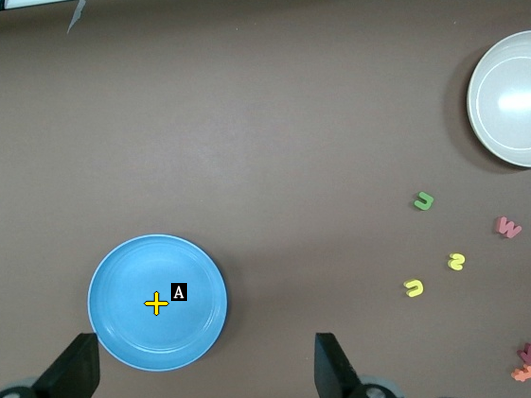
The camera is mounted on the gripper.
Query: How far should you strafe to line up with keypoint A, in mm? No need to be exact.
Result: left 100
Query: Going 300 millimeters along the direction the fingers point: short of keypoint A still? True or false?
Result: True.
